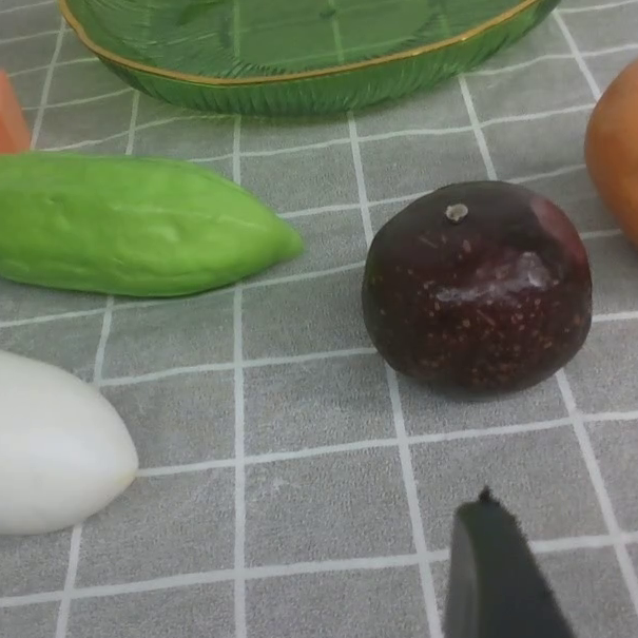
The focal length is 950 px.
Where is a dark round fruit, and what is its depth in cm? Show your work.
Pixel: (478, 288)
Endpoints: (361, 288), (592, 288)
Apparent size = 592 − 361 = 231 px
Actual size ≈ 6.2 cm
Depth = focal length × actual size ÷ apparent size = 950 × 6.2 ÷ 231 = 25.5 cm
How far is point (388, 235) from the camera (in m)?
0.276
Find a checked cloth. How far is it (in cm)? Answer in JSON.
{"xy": [262, 472], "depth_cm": 27.8}
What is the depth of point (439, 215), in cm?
26.7
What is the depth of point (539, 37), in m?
0.421
